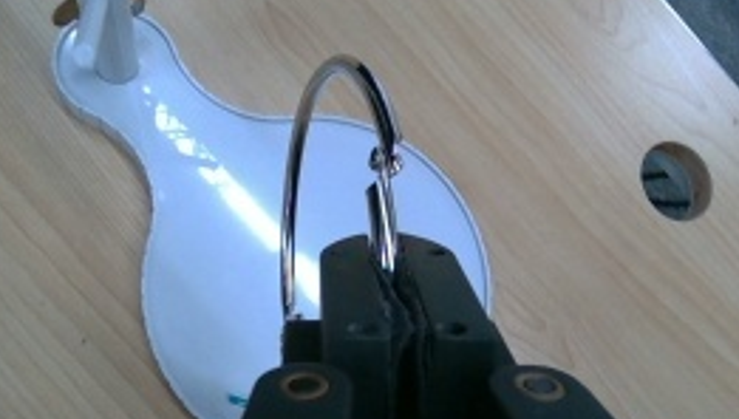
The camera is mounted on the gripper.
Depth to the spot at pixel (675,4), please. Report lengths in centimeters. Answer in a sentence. The spot at pixel (675,4) has a depth from the camera of 122.7 cm.
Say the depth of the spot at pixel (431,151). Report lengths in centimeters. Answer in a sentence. The z-distance from the camera to the spot at pixel (431,151) is 33.8 cm.
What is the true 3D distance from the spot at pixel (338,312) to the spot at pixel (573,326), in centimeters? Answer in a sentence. Between the spot at pixel (338,312) and the spot at pixel (573,326), the distance is 27.5 cm.
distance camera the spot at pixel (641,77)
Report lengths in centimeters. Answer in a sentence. The distance from the camera to the spot at pixel (641,77) is 38.8 cm.
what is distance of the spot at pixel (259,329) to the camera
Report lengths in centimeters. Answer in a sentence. In this image, the depth of the spot at pixel (259,329) is roughly 27.7 cm.
